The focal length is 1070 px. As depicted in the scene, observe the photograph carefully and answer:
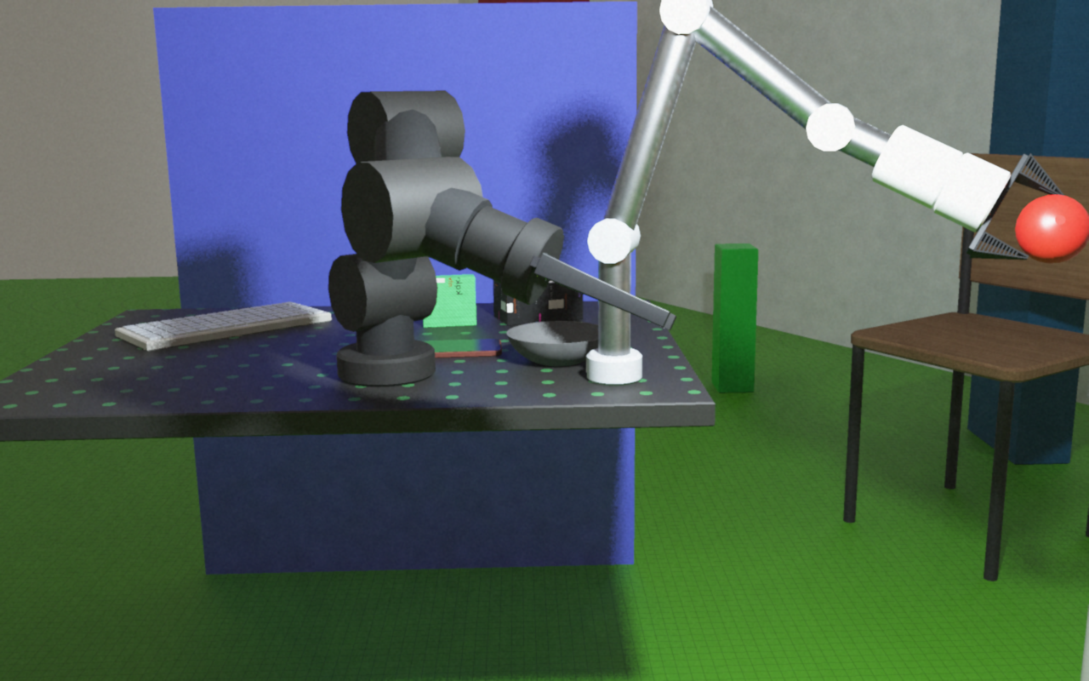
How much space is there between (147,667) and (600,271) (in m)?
1.215

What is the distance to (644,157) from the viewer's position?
127.1 centimetres

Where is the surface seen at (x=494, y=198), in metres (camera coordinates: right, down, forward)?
(-0.100, -0.285, 2.155)

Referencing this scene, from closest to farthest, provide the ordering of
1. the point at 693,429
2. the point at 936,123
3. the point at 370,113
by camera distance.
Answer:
the point at 370,113
the point at 693,429
the point at 936,123

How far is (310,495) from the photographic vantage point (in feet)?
7.506

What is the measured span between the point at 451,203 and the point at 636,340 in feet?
2.022

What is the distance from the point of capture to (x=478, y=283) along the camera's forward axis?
7.194ft

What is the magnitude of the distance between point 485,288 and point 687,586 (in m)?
0.750

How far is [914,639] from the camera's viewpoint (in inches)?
78.96

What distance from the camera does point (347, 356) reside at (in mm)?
1358

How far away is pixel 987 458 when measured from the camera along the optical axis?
2973 mm

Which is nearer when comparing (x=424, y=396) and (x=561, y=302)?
(x=424, y=396)

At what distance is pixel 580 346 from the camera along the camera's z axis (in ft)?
4.571

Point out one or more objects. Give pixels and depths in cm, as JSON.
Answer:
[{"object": "keyboard", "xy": [219, 325], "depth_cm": 164.5}]

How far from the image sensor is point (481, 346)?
59.55 inches

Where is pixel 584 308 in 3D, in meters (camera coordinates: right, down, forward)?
(0.067, -0.054, 1.810)

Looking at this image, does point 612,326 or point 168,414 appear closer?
point 168,414

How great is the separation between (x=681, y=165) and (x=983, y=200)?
3842mm
